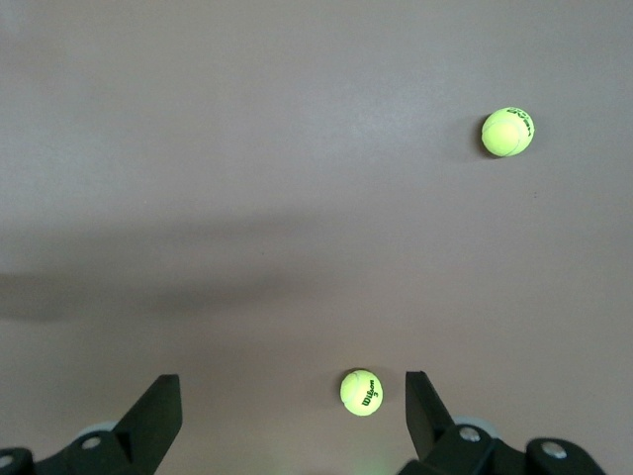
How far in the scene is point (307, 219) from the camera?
1.957 feet

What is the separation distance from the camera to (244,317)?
0.628 meters

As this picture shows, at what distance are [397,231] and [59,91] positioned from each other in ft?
1.804

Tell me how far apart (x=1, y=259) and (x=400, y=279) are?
0.644 m

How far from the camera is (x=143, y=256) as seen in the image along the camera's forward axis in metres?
0.611

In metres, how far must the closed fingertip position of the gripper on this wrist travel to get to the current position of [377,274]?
0.460

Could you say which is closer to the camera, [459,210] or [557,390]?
[459,210]

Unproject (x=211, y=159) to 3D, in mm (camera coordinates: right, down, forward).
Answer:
(-164, -120, 581)

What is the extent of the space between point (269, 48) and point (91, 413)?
2.212 feet

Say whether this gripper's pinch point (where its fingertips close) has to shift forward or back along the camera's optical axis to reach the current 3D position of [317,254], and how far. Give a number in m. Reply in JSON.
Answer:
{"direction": "forward", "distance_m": 0.443}

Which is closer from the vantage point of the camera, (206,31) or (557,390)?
(206,31)

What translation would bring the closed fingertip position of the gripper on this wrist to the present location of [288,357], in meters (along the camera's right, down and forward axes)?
(-0.040, 0.139, 0.476)

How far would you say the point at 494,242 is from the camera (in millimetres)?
599

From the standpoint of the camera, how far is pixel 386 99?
562 millimetres

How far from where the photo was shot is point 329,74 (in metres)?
0.556

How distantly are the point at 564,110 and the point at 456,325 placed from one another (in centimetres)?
36.5

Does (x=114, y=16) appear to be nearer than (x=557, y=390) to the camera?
Yes

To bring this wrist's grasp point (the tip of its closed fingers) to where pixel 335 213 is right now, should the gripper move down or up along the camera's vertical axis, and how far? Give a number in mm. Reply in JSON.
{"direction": "up", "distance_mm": 100}

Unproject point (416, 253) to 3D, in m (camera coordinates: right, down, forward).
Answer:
(0.155, 0.023, 0.604)

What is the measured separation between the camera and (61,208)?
0.597 m

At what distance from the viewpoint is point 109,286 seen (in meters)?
0.621

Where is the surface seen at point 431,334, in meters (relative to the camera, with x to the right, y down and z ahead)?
(0.186, 0.158, 0.629)

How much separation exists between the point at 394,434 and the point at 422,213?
0.391 metres

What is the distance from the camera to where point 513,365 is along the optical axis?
0.638 m

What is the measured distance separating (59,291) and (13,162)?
0.696 feet
